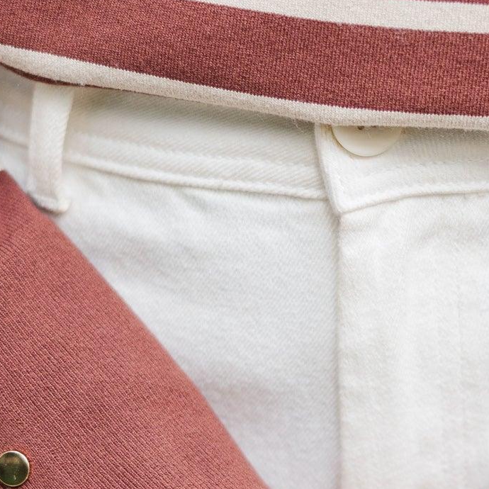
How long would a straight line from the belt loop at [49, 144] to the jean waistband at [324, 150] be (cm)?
11.3
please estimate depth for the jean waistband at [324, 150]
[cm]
110.1
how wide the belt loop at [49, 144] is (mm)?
12
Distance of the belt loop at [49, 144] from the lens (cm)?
113.7
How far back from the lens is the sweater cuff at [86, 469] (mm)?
1086
